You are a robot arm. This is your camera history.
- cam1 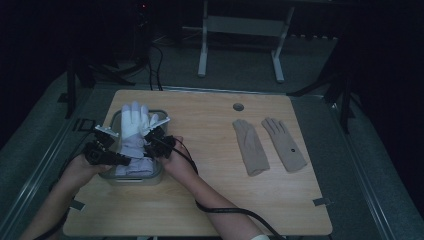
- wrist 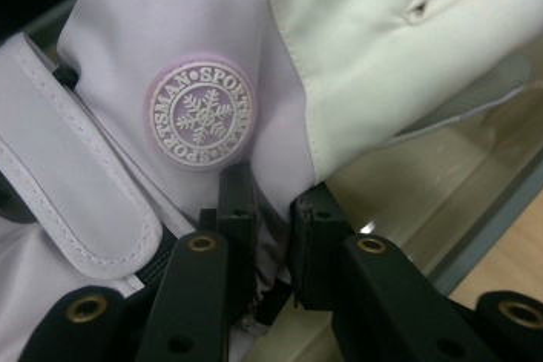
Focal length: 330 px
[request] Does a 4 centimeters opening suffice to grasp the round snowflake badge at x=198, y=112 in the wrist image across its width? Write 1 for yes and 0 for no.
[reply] 1
